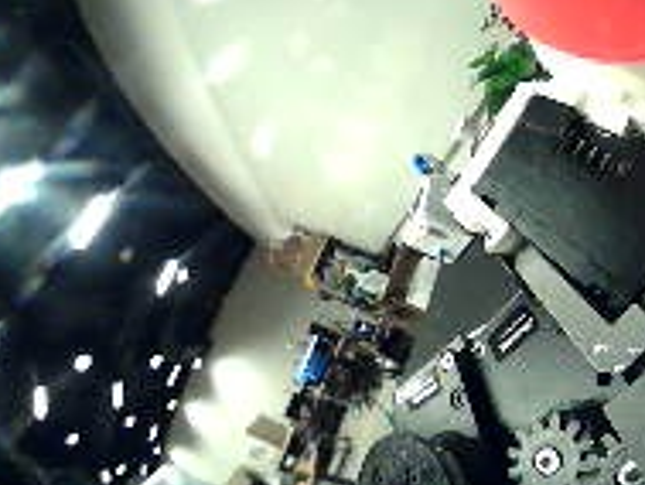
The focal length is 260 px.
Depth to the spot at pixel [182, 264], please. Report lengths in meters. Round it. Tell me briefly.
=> Looks like 5.0 meters.
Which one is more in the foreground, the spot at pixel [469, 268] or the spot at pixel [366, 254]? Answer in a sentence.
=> The spot at pixel [469, 268] is closer to the camera.
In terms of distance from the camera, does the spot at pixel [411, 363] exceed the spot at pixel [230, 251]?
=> No
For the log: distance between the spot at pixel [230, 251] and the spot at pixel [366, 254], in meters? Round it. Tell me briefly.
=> 4.8 meters
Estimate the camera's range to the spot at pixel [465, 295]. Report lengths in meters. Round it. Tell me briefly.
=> Looks like 0.6 meters.
